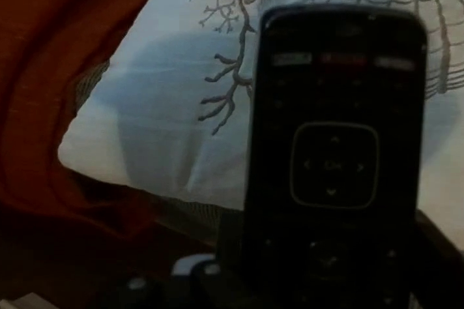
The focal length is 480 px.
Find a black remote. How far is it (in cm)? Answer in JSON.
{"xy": [339, 73], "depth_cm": 14.6}
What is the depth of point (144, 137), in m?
0.35
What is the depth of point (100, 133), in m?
0.36
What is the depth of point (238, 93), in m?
0.34
